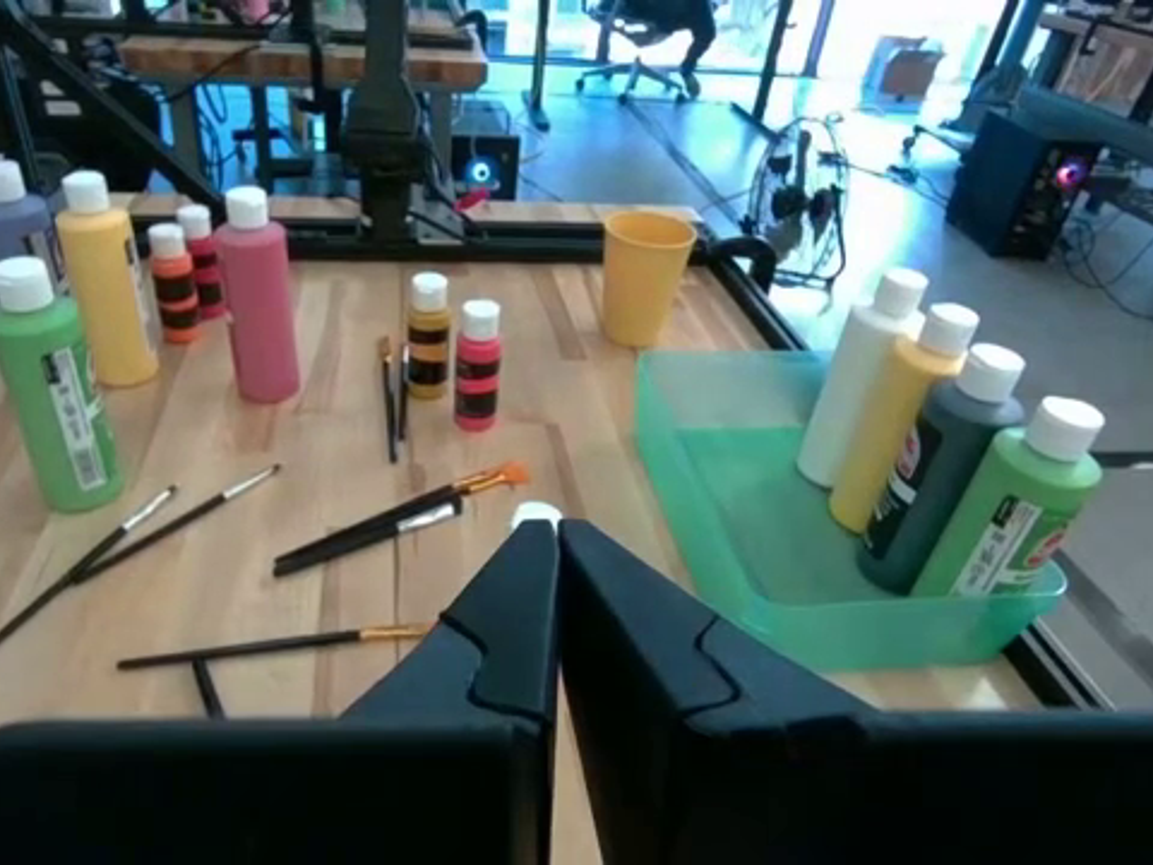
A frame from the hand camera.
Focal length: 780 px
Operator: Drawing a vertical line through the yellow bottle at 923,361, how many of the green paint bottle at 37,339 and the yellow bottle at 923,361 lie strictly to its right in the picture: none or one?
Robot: none
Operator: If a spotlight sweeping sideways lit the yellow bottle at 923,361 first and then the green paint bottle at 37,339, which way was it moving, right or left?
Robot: left
